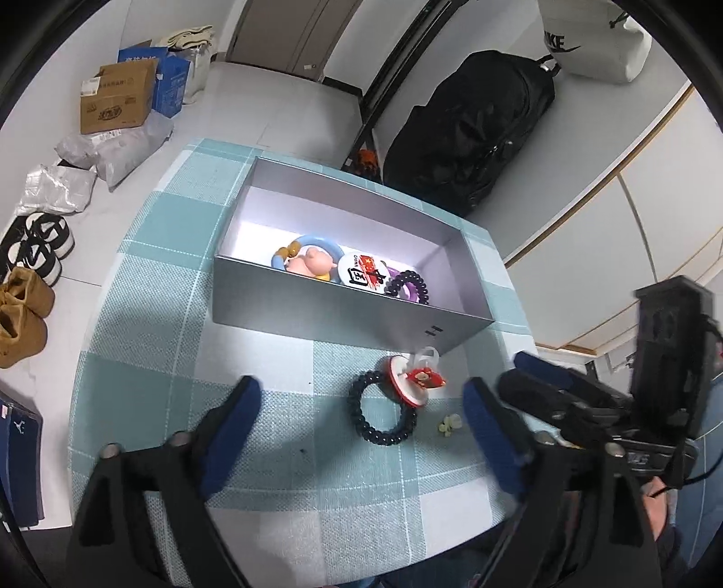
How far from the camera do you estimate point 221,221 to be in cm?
19.7

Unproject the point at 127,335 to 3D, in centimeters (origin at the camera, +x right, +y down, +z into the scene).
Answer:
(-14.0, 1.6, 12.3)

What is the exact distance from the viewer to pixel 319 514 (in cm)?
12.6

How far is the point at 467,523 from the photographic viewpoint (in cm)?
15.5

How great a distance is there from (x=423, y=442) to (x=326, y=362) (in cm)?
9.1

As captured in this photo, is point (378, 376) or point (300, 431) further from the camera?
point (378, 376)

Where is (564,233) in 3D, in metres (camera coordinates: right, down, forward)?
(0.384, -0.142, 0.407)

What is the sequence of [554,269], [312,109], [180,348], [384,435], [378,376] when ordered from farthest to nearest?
[312,109] > [554,269] > [378,376] > [384,435] > [180,348]

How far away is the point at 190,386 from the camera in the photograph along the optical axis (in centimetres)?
13.1

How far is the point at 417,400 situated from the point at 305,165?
27.2 cm

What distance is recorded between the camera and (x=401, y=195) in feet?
1.14

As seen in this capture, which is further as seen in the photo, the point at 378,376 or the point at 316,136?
the point at 316,136

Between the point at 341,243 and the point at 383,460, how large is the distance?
0.17m

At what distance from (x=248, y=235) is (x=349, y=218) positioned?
8.2 centimetres

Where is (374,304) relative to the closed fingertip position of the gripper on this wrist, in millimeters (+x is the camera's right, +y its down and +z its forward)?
(8, -37, 20)

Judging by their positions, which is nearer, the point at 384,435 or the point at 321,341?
the point at 384,435

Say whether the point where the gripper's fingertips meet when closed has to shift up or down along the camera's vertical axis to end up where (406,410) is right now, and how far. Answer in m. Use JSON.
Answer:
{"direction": "down", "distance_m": 0.036}

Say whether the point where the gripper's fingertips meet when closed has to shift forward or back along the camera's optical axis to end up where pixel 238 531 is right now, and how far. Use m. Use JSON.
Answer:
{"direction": "back", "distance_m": 0.029}

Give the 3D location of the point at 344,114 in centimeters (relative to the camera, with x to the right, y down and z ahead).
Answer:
(-10.7, -128.4, 152.3)

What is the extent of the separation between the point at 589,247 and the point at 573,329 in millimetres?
557

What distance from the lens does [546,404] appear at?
110 mm

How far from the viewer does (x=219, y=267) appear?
117 millimetres

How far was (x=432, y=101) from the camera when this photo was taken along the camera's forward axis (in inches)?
18.66

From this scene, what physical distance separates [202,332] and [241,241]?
0.08 m

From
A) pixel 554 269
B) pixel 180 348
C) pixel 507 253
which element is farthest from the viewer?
pixel 554 269

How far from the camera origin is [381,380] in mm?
185

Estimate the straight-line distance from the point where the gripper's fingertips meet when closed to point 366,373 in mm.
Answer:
52
